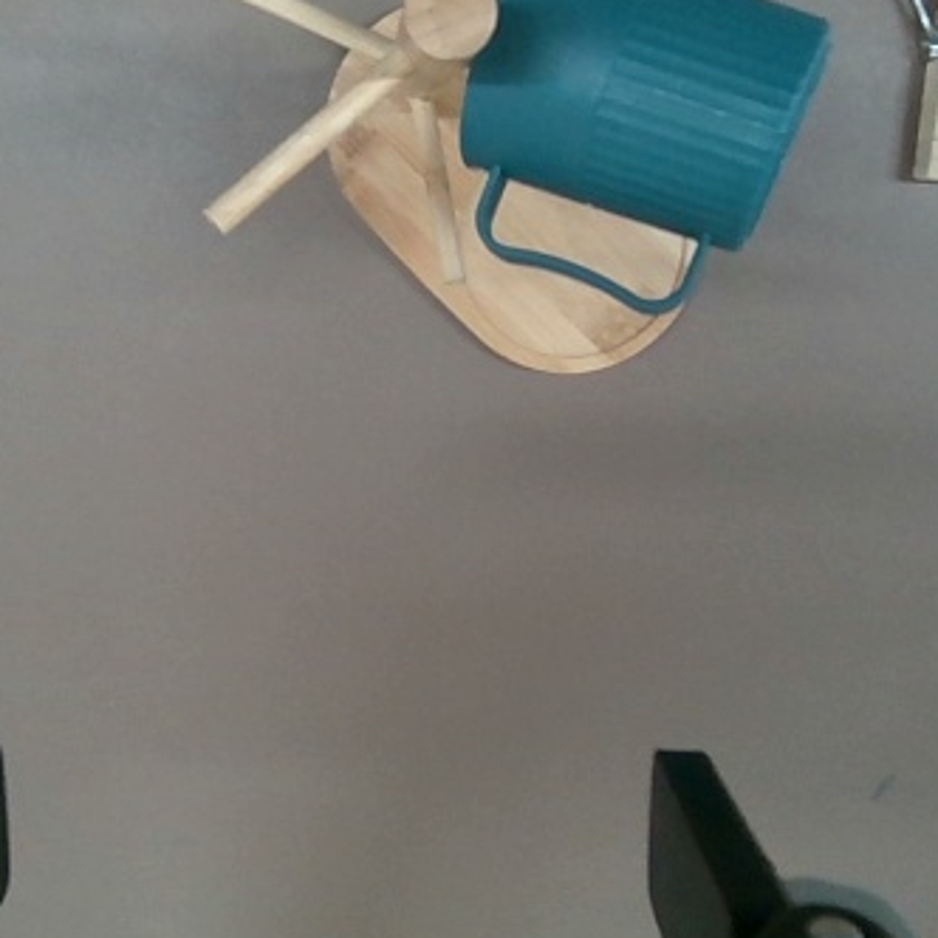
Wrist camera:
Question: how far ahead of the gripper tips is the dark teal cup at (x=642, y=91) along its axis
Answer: 16.5 centimeters

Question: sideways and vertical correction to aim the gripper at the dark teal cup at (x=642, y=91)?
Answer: 8.1 centimeters to the right and 13.8 centimeters up

